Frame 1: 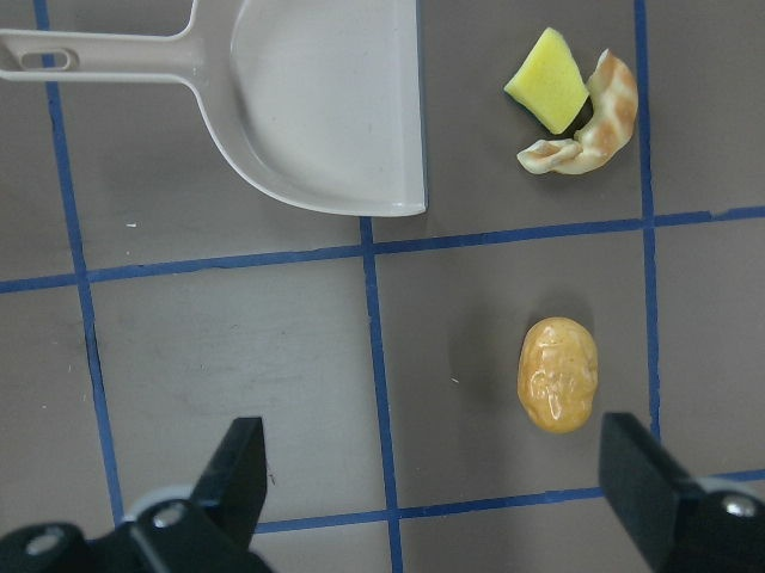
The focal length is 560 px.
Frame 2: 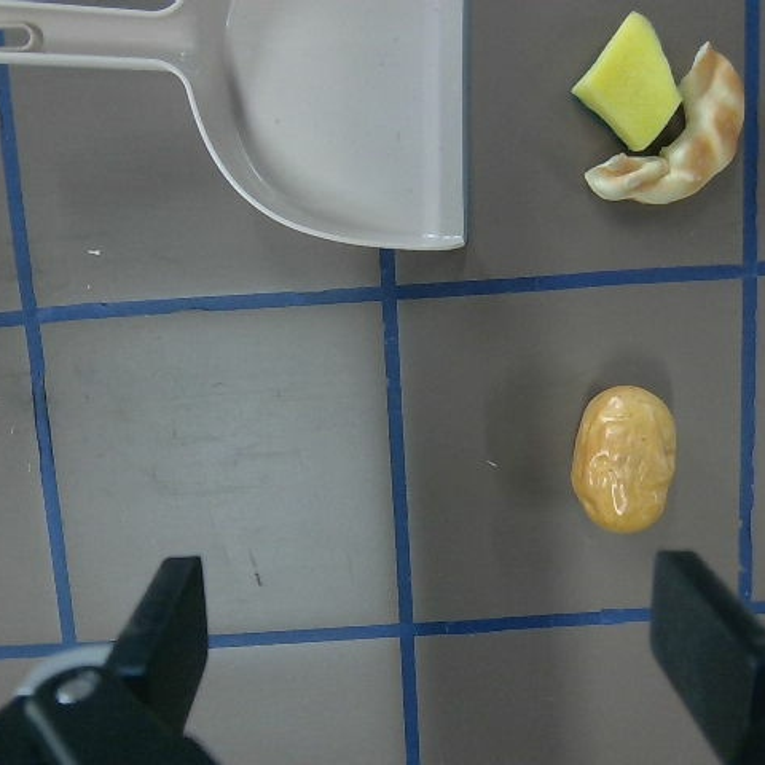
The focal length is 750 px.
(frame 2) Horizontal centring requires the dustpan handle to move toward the right.
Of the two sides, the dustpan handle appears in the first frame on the left.
